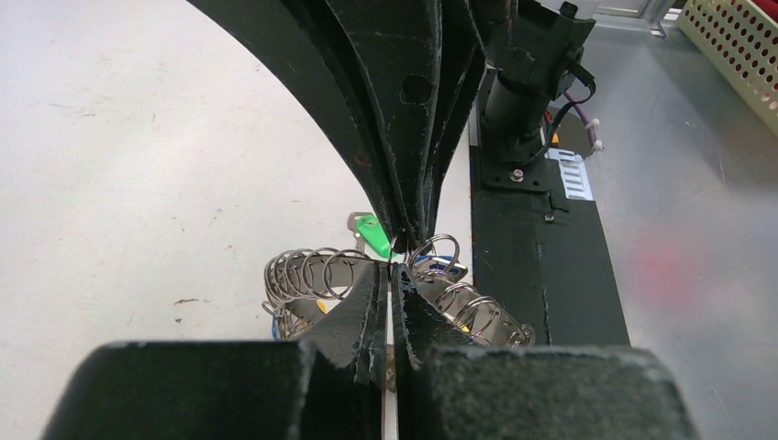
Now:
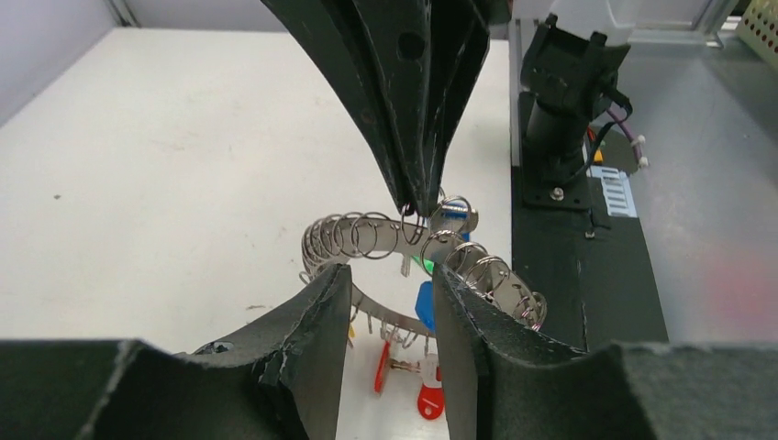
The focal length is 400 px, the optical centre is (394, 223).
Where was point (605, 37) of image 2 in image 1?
[575, 8]
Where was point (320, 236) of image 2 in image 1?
moved
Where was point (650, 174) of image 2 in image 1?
[605, 157]
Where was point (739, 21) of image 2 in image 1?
[680, 13]
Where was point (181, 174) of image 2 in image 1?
[91, 145]
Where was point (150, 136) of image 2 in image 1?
[51, 98]
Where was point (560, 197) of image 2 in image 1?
[519, 179]
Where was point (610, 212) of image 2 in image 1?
[568, 195]
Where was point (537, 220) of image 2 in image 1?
[496, 202]
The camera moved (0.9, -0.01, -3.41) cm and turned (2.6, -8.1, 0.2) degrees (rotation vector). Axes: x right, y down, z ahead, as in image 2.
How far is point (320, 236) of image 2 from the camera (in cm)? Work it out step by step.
In image 1: it moved, so can't triangulate
Estimated depth ~ 21.0 cm
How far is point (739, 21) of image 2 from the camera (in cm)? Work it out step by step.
In image 1: (680, 13)
Lens distortion: small
Without the rotation = (680, 13) rotated by (-2.6, 8.1, -0.2) degrees = (766, 11)
Shift in x = 766 - 739 = 27 px
Pixels from centre = 766 - 394 = 372 px
Depth = (focal length * move right - pixels from centre * move ahead) / shift = (400 * 0.9 - 372 * (-3.41)) / 27 = (360 - (-1268.52)) / 27 = 1628.52 / 27 = 60.3 cm
